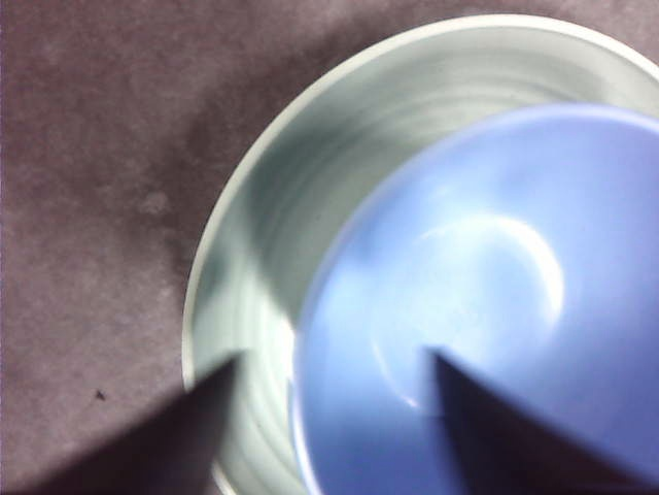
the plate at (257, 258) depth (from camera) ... 0.152m
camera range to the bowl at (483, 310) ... 0.176m
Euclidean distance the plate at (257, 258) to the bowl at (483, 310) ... 0.087m
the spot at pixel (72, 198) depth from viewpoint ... 0.152m
